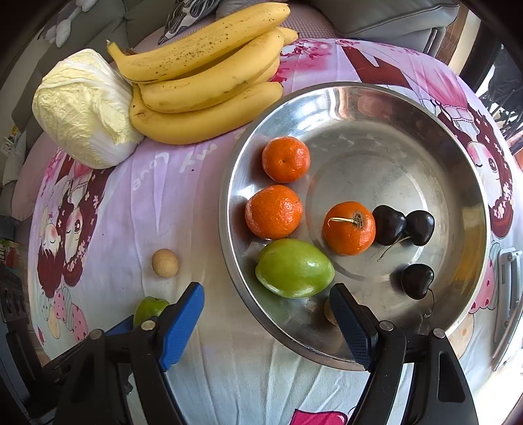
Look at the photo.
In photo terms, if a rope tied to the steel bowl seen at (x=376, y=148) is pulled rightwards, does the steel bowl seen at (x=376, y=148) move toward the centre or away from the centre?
away from the centre
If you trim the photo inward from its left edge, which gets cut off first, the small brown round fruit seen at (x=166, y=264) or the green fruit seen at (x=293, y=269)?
the small brown round fruit
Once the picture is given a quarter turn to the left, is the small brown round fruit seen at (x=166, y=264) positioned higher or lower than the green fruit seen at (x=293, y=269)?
lower
